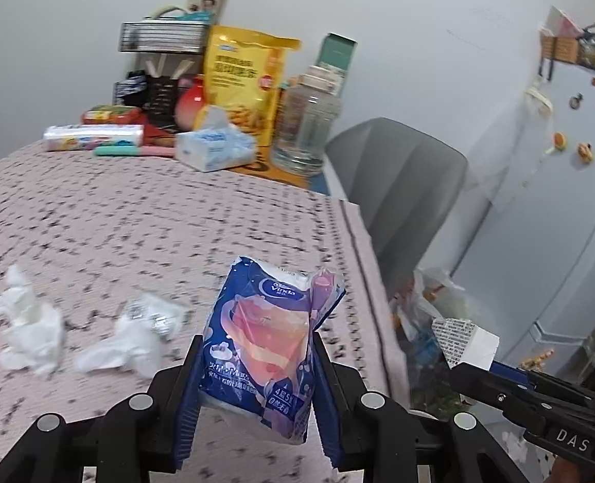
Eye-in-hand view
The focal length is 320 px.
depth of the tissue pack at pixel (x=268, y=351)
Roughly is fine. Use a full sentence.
The range from the camera to the tissue pack at pixel (x=268, y=351) is 0.10 m.
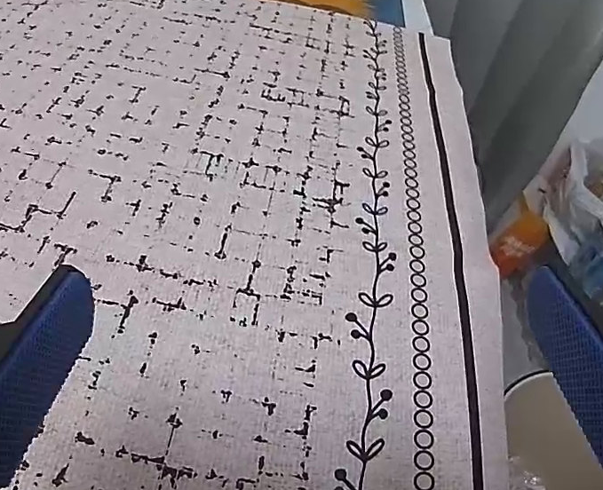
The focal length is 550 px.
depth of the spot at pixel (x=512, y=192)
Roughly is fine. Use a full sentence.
The range from the camera to the spot at pixel (x=512, y=192) is 0.82 m.
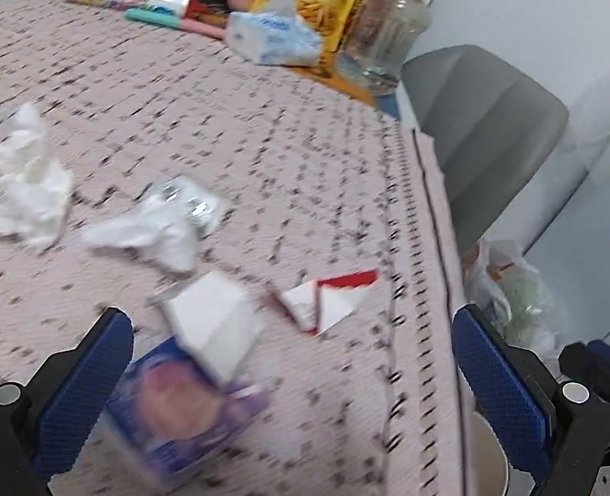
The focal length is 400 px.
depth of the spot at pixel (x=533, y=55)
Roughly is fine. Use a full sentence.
The range from the camera to the spot at pixel (x=533, y=55) is 0.87 m.
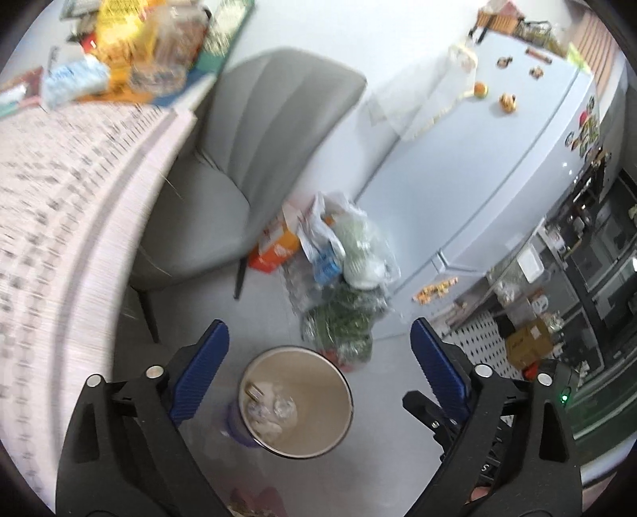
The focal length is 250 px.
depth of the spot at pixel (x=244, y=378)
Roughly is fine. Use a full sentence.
The range from the camera to the spot at pixel (x=244, y=378) is 0.40 m.
